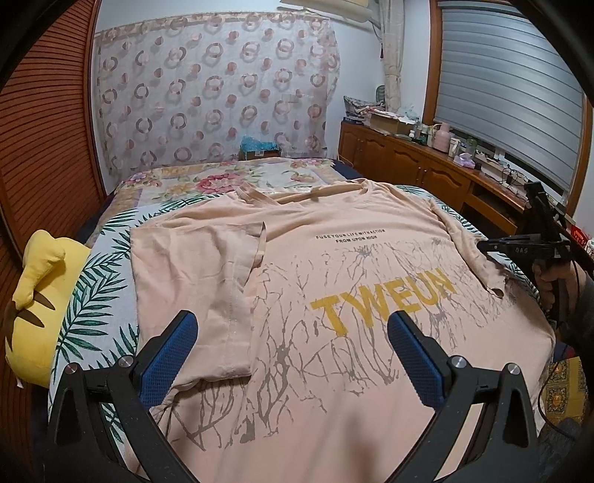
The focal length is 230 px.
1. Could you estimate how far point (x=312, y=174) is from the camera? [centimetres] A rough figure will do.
~126 centimetres
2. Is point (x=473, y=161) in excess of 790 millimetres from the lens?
yes
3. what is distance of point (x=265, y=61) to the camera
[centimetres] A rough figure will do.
~148 centimetres
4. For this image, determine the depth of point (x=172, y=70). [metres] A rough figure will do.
~1.24 metres
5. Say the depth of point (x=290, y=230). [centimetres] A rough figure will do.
~29 centimetres
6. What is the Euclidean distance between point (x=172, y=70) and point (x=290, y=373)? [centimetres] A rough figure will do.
~212 centimetres
